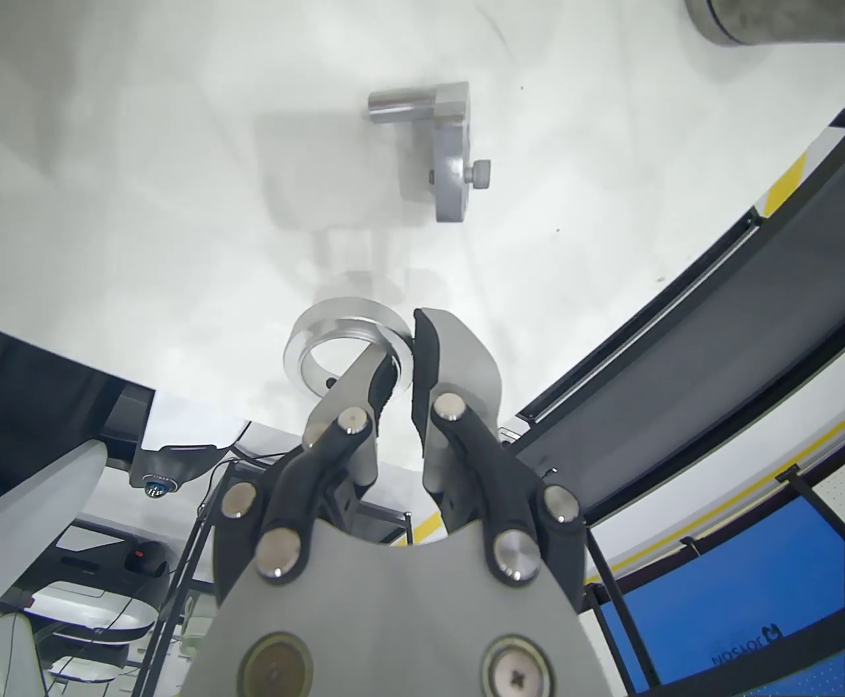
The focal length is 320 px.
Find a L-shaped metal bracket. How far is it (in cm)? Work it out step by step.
Position in the image: (447, 154)
Edges: (415, 88), (453, 222)
Apparent size = sqrt((453 - 415)**2 + (222 - 88)**2) = 139 px
Physical size ~ 4.5 cm
Distance from the camera = focal length * physical size / apparent size = 320 * 4.5 / 139 = 10.4 cm
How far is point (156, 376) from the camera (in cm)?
18.0
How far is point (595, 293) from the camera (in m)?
0.161
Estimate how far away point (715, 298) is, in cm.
41.0
